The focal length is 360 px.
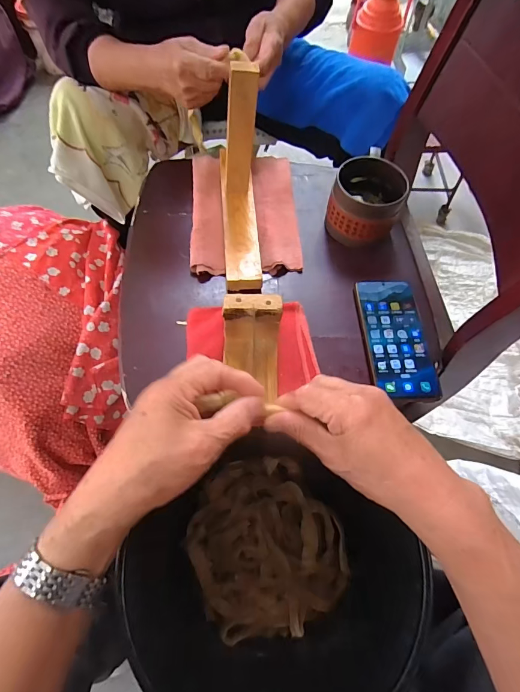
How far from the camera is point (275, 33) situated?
0.515m

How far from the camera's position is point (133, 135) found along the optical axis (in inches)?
26.41

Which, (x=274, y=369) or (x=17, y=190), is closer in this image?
(x=274, y=369)

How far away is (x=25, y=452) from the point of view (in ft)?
2.112

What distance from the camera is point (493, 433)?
2.582 ft

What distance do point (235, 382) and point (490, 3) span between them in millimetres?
470

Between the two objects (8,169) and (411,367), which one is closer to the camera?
(411,367)

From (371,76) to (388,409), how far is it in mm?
670

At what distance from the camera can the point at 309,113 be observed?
0.725m

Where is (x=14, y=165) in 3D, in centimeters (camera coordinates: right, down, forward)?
(-82.3, -60.5, 121.5)

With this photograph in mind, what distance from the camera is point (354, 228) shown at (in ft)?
1.589

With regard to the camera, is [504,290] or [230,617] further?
[230,617]

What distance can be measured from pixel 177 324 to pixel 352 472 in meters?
0.278

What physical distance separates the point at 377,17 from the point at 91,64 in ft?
3.193

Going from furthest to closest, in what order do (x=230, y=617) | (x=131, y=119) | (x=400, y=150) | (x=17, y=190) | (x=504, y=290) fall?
(x=17, y=190), (x=131, y=119), (x=230, y=617), (x=400, y=150), (x=504, y=290)

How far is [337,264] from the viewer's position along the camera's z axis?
50.5cm

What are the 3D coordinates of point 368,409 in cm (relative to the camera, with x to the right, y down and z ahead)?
(7.6, 4.5, 25.5)

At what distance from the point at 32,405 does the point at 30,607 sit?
50.5 centimetres

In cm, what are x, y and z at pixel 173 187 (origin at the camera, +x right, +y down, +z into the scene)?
(-13.1, -23.8, 54.6)

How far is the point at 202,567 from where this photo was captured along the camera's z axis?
0.614m

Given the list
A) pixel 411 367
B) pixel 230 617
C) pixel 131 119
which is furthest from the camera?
pixel 131 119

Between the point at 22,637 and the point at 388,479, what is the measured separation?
0.753 ft

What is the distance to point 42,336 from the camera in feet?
2.132
